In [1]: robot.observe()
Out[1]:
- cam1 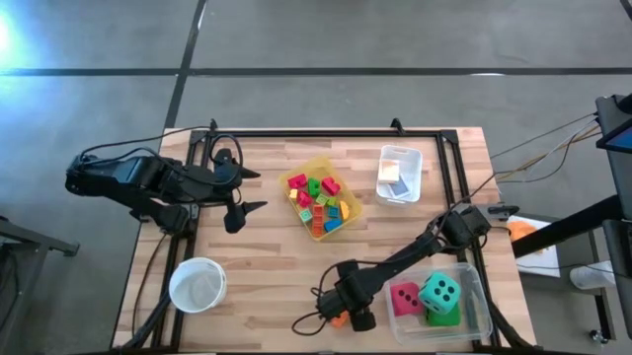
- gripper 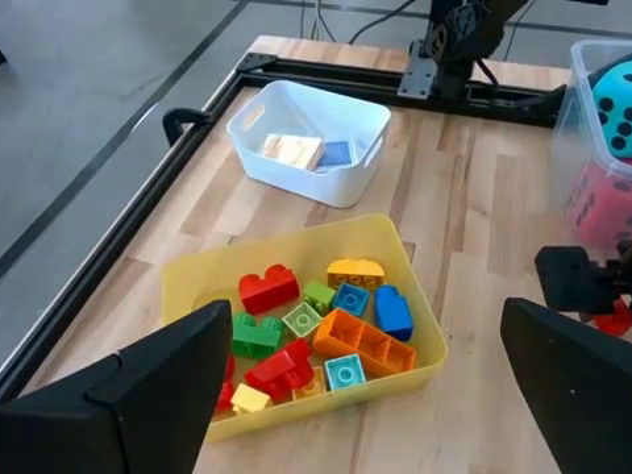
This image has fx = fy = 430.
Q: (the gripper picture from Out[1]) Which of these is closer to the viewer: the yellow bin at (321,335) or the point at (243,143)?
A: It looks like the yellow bin at (321,335) is nearer.
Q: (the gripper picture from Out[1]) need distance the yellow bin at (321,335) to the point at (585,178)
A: Around 33.3 cm.
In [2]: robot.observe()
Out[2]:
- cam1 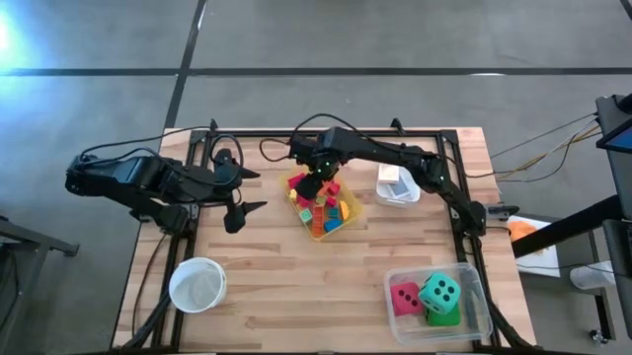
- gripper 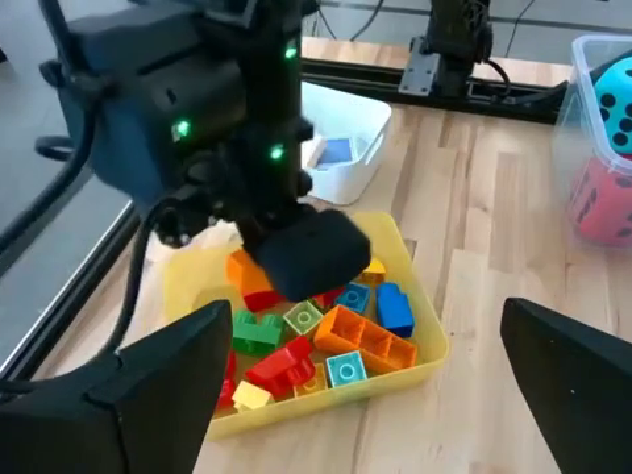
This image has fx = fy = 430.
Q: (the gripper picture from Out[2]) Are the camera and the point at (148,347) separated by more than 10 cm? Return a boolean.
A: false
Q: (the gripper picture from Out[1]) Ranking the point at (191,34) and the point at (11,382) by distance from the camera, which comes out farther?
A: Farther: the point at (191,34)
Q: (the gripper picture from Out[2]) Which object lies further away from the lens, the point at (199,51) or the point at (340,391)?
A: The farther one is the point at (340,391).
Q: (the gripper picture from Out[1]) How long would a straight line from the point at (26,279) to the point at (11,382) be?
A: 148.7 cm or so.
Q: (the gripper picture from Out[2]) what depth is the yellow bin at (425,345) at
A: Roughly 41.9 cm from the viewpoint.
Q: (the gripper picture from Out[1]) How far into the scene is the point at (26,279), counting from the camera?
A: Somewhere near 168.5 cm.
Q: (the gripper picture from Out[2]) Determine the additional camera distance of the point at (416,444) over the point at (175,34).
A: It's 21.1 cm deeper.
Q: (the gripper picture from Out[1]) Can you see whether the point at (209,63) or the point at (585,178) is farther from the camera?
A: The point at (209,63) is more distant.
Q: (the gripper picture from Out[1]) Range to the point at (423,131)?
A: 67.6 cm, roughly.
